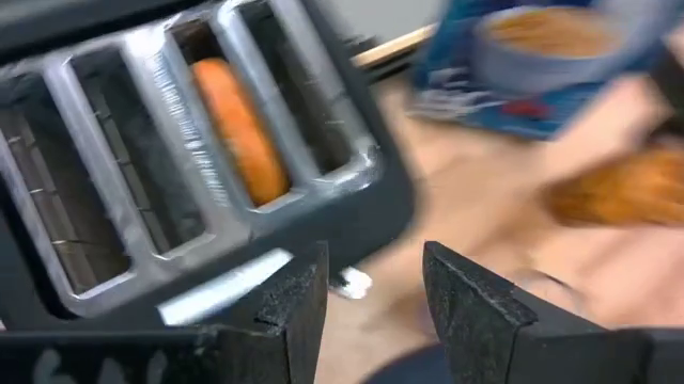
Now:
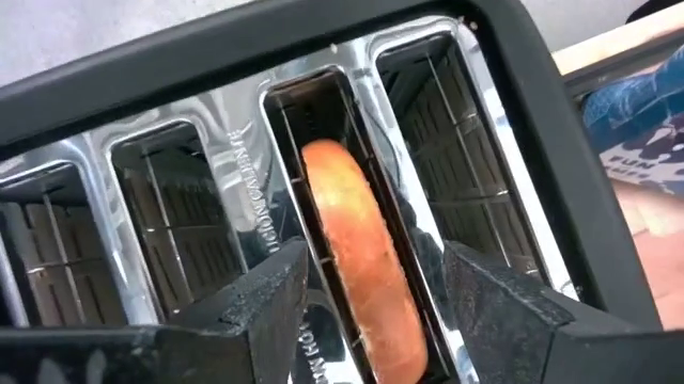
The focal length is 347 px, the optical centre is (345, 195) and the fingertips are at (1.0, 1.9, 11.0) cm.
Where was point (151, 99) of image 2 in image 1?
[91, 30]
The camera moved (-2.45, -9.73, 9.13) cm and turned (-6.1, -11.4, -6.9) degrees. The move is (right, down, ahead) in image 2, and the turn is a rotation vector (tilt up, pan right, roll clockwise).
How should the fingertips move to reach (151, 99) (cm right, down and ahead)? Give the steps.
In image 1: (91, 30)
Lens distortion: small
With the camera's turn undone = (91, 30) rotated by (6.1, 11.4, 6.9) degrees = (195, -21)
Parallax in y = -21 − 99 = -120 px
Pixels from centre = -21 − 195 = -216 px
Depth = (focal length × move down − pixels from centre × move ahead) ÷ parallax = (347 × (-9.73) − (-216) × 9.13) ÷ (-120) = (-3376.31 − (-1972.08)) ÷ (-120) = -1404.23 ÷ (-120) = 11.7 cm
Right of the camera = (x − centre x) × depth ÷ focal length = (151 − 345) × 11.7 ÷ 347 = -6.5 cm
Down from the camera = (y − centre y) × depth ÷ focal length = (99 − 195) × 11.7 ÷ 347 = -3.2 cm
Offset = (right, down, depth) − fingertips = (-6.5, -3.2, 11.7) − (1.0, 1.9, 11.0) = (-7.5, -5.1, 0.7) cm
If I closed now, would that point be between the fingertips? no
